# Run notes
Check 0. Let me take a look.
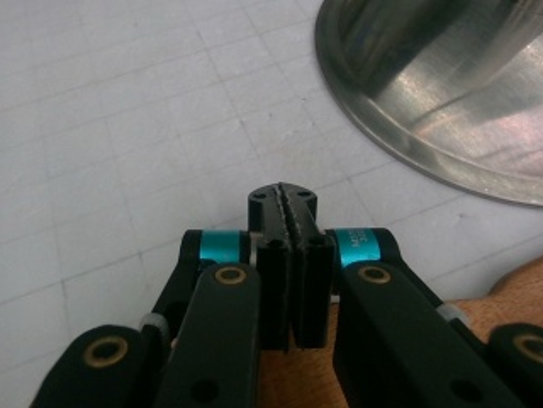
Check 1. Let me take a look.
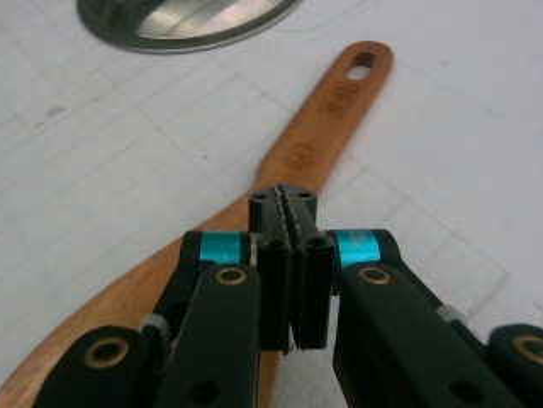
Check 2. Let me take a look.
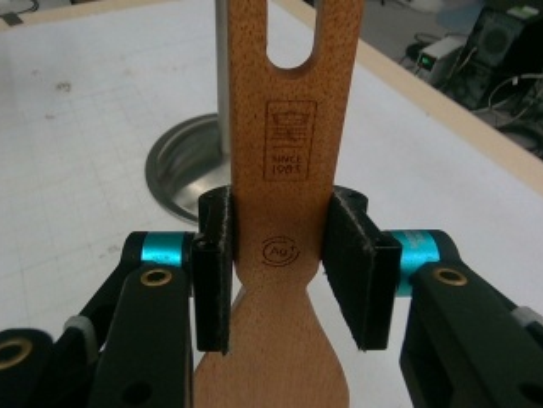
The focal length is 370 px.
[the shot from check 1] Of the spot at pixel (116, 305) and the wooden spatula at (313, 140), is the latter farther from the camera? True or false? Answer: true
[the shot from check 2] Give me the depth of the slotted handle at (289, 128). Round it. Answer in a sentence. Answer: I'd estimate 8 cm.
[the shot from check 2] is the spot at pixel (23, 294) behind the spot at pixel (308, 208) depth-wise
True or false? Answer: true
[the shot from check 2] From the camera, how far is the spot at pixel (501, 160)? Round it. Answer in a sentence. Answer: That's 37 cm.
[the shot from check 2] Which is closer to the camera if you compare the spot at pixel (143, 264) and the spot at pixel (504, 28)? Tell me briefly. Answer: The spot at pixel (143, 264).
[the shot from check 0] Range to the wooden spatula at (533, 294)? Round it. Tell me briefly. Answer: Estimated at 10 cm.
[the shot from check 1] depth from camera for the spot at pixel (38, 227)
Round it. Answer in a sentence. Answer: It's roughly 14 cm from the lens.
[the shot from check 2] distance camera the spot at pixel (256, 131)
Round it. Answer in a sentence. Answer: The spot at pixel (256, 131) sits about 8 cm away.
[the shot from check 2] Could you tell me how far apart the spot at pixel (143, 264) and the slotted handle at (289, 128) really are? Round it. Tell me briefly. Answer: About 4 cm apart.
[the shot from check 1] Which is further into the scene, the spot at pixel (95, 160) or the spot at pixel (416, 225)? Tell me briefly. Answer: The spot at pixel (95, 160).
